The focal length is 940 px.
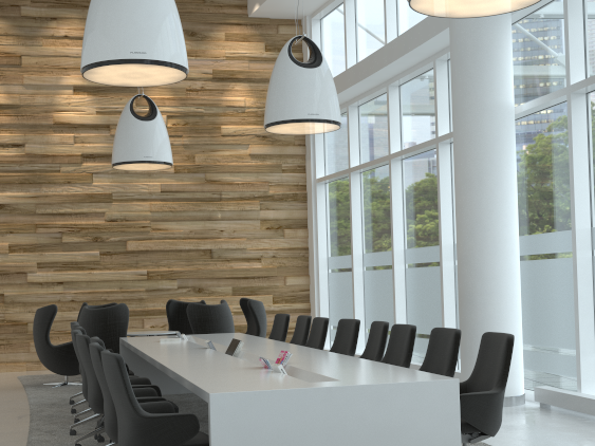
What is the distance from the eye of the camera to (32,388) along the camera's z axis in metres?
12.7

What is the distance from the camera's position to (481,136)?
9.84 meters

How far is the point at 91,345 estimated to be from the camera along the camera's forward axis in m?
6.19

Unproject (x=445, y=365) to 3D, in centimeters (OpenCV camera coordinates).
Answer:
(107, 103, 677)

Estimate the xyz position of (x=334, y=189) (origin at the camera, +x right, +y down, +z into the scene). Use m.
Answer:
(0.64, -0.58, 16.42)

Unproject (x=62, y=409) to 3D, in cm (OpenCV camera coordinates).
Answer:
(-262, 208, 1034)

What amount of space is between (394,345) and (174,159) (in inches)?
373

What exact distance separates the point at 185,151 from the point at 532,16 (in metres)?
7.80

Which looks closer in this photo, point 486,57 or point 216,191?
point 486,57

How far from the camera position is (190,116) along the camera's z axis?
16.7 m

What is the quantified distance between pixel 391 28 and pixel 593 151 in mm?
5478

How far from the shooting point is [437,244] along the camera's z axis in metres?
12.7

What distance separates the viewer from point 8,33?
1604 cm

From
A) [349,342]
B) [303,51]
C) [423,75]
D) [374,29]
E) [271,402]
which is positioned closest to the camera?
[271,402]

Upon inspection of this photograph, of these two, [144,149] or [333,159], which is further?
[333,159]

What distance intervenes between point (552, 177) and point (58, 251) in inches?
360

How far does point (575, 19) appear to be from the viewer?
9.33 metres

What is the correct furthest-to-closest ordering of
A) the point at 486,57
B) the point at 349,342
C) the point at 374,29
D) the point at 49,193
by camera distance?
the point at 49,193 → the point at 374,29 → the point at 486,57 → the point at 349,342

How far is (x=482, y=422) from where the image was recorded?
5819mm

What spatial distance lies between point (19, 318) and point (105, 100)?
13.2 feet

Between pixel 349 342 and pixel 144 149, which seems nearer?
pixel 349 342

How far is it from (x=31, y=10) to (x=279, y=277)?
6.29 meters

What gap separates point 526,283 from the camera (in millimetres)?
10452
